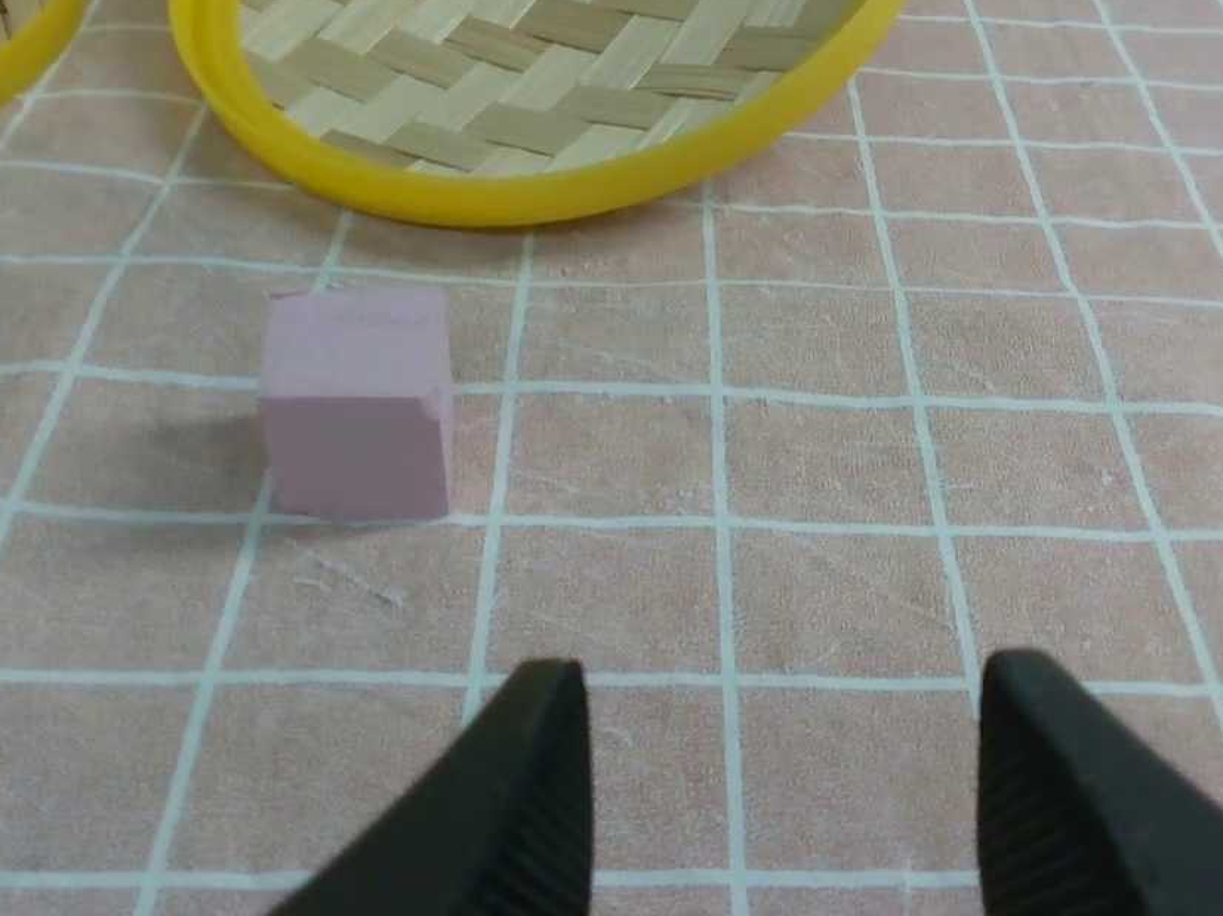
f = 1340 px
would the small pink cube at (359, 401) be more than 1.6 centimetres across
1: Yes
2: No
1
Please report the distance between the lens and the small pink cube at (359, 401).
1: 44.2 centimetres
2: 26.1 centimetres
2
